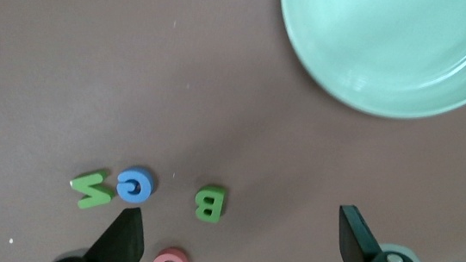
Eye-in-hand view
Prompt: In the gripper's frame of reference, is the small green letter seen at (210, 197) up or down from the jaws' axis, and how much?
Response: down: 2.2 inches

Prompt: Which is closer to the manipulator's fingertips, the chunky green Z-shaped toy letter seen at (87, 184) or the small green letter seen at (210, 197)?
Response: small green letter

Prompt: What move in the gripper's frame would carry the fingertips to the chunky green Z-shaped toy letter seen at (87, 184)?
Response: left: 5.7 inches; down: 1.5 inches; forward: 5.1 inches

